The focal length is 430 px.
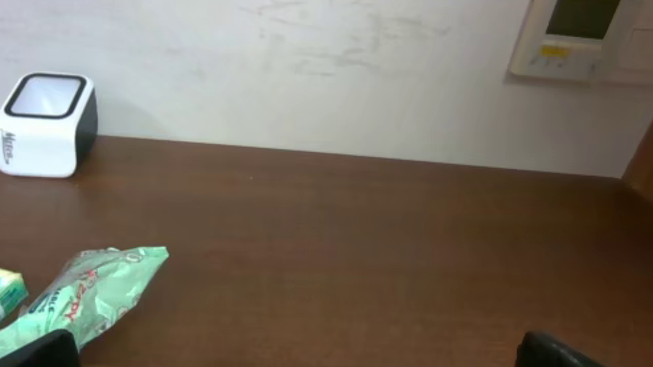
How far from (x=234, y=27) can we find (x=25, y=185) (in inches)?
12.54

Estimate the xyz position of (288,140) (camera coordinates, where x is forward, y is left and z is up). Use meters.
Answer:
(0.644, 0.058, 0.064)

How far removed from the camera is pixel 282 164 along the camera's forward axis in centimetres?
59.1

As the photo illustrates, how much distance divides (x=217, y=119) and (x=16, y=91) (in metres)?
0.249

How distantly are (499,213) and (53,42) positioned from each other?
61.6 cm

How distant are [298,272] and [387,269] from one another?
0.087m

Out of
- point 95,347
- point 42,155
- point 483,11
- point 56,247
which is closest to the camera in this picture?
point 95,347

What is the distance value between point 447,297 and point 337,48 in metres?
0.364

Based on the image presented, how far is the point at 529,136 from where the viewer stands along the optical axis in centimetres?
69.8

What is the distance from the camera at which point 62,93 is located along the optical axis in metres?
0.493

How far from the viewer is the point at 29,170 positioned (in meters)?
0.460

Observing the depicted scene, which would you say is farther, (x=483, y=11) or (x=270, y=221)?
(x=483, y=11)

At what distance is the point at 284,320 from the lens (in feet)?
1.087

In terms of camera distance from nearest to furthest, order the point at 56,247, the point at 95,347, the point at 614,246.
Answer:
the point at 95,347
the point at 56,247
the point at 614,246

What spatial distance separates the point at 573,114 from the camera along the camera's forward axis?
27.24 inches

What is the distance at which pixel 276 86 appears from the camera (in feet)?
1.985

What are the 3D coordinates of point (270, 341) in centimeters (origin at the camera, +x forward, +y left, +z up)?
(30.9, 4.2, -11.6)

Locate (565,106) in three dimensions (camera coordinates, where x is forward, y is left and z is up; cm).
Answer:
(68.3, -36.0, 11.7)

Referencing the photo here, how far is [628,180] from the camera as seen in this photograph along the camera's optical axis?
753 mm

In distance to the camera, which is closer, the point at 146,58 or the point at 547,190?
the point at 146,58

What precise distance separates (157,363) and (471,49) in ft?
1.836

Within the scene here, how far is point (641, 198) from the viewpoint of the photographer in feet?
2.216

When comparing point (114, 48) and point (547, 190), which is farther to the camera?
point (547, 190)
